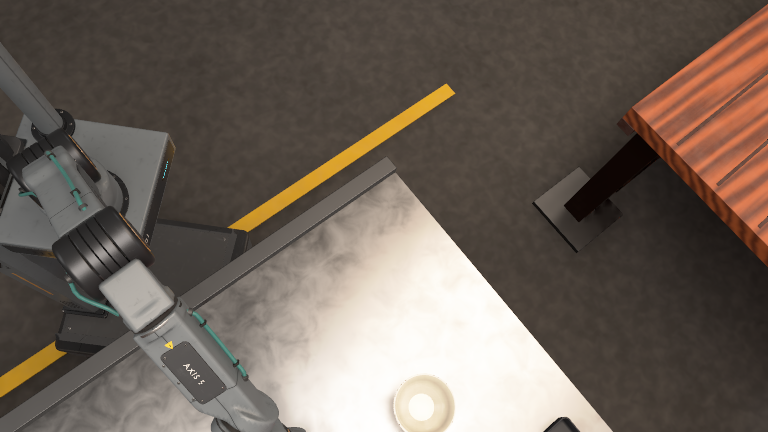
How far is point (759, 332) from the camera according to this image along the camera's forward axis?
236.8 cm

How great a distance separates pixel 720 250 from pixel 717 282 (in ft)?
0.453

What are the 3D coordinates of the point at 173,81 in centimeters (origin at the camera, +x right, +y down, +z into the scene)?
(-85.5, -54.6, 250.4)

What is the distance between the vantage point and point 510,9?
278.9cm

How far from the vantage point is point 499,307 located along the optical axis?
1407 millimetres

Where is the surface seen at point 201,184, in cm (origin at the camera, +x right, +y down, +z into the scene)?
(-70.0, -12.1, 236.3)

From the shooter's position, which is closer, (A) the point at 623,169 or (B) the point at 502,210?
(A) the point at 623,169

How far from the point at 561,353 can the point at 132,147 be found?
1.650 m

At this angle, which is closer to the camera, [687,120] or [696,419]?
[687,120]

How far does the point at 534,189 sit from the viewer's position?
2488 mm

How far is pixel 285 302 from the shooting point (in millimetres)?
1365

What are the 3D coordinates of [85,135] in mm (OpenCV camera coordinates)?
(-653, -176, 1348)

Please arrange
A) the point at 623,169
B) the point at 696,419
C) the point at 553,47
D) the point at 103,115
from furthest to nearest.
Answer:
the point at 553,47
the point at 103,115
the point at 696,419
the point at 623,169

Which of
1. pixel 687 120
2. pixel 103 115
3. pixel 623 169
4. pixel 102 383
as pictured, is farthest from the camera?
pixel 103 115

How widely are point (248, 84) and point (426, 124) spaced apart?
2.460 feet

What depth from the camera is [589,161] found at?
8.388 feet

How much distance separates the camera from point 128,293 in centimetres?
80.5

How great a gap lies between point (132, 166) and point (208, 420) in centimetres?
56.2

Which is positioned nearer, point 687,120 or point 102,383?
point 102,383

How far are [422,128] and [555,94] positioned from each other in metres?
0.614

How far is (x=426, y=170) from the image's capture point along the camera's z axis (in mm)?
2473

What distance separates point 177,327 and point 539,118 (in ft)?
6.848

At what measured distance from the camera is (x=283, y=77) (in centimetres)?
255.8
